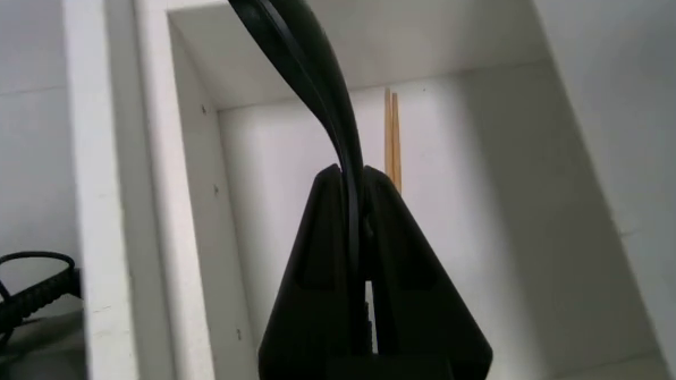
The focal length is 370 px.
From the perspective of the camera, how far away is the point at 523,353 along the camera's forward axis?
0.927ft

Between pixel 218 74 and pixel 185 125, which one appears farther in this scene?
pixel 218 74

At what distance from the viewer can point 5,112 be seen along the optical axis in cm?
46.4

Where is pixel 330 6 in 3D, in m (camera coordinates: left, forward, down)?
(0.005, 0.239, -0.119)

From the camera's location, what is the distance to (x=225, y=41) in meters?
0.242

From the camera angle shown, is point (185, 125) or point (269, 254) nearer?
point (185, 125)

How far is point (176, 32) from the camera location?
22.0 cm

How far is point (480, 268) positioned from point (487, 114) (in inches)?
5.06

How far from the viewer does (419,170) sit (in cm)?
31.5

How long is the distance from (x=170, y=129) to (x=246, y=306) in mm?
155

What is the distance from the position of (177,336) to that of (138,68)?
0.464ft

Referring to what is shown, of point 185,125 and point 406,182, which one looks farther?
point 406,182

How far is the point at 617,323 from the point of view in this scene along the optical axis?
28.7 centimetres

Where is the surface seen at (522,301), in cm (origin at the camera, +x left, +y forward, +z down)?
(-14.2, 29.1, 8.6)

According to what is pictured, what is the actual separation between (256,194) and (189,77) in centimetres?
11.0

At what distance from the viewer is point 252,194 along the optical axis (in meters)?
0.314

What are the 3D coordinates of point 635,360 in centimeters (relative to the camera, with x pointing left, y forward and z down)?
(-21.8, 28.0, 12.5)

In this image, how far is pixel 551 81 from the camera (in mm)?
320

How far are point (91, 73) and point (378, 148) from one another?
213 mm

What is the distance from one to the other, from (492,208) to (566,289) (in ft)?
0.269

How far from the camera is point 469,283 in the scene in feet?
0.969
